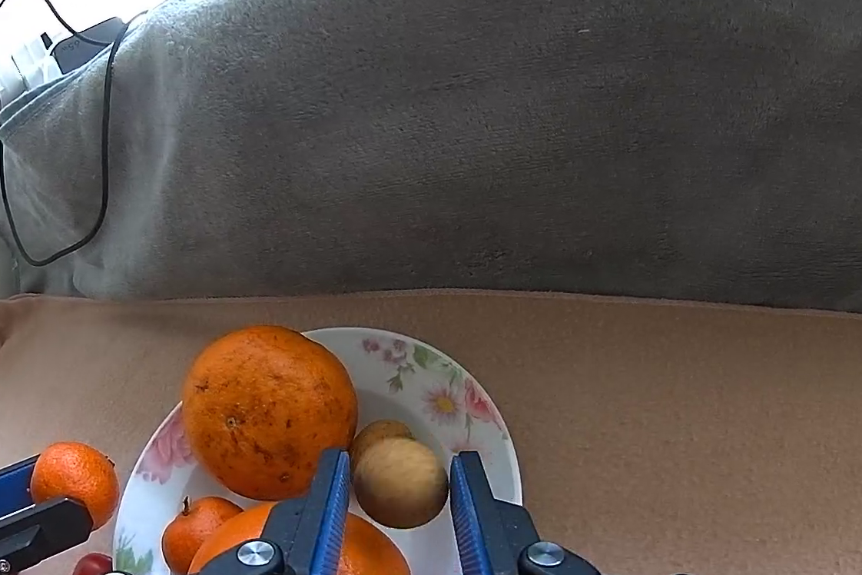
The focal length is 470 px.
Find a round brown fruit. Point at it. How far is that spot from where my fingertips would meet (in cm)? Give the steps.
Where the fingertips would meet: pixel (399, 474), depth ~ 12.9 cm
Round brown fruit: pixel (397, 481), depth ~ 11.0 cm
Forward = object depth - fingertip depth = 11.0 - 12.9 = -1.9 cm
Right of the fingertips ~ -0.1 cm
Down from the fingertips ~ -0.3 cm
Distance = sqrt(forward**2 + right**2 + down**2) = sqrt((-1.9)**2 + (-0.1)**2 + (-0.3)**2) = 1.9 cm
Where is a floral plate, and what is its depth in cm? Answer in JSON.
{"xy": [406, 380], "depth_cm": 20.4}
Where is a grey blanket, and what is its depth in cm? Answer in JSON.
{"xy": [658, 99], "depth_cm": 13.0}
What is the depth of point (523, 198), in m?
0.182
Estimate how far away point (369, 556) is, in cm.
12.5
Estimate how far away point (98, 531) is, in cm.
22.0
